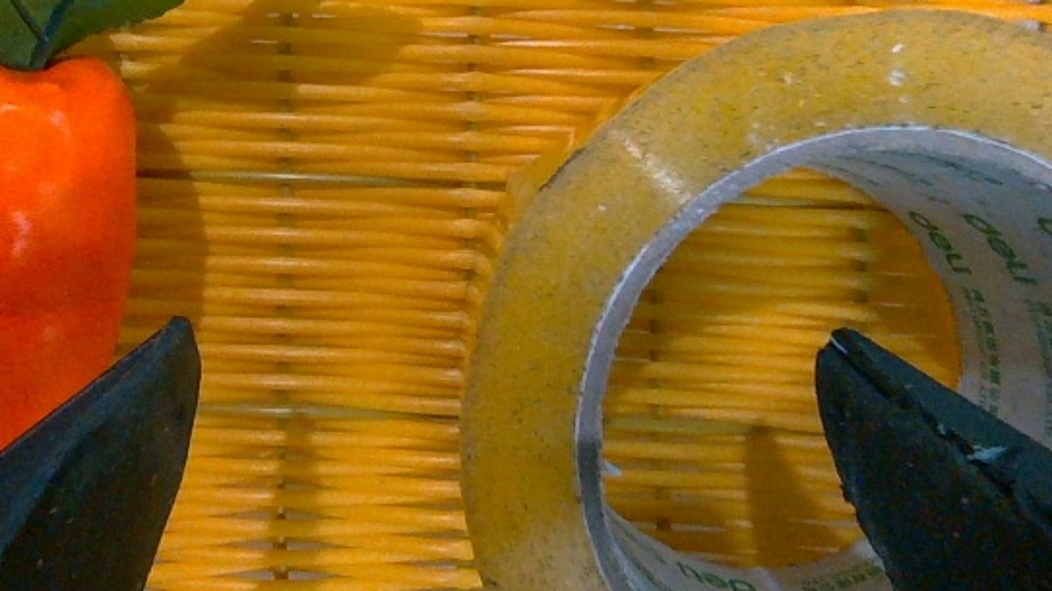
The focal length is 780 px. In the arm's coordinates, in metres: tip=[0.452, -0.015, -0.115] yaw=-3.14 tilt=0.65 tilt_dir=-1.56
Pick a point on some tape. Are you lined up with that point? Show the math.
Tape: at (558, 295)
Going straight down, the gripper lands at: (497, 351)
Offset right in the image ≈ 0.007 m
Offset up in the image ≈ 0.008 m
Image right, in the arm's axes = (cos(yaw), sin(yaw)) = (cos(-3.14), sin(-3.14)) = (-1.000, -0.002)
Image up, in the arm's axes = (-sin(yaw), cos(yaw)) = (0.002, -1.000)
Move = offset right · image right + offset up · image up = 0.007 · (-1.000, -0.002) + 0.008 · (0.002, -1.000) = (-0.007, -0.008) m
New position = tip + move = (0.452, -0.015) + (-0.007, -0.008) = (0.445, -0.023) m
Distance to move = √((-0.007)² + (-0.008)²) = 0.011 m
Lined up (within 0.02 m)? 0.011 < 0.02, so yes
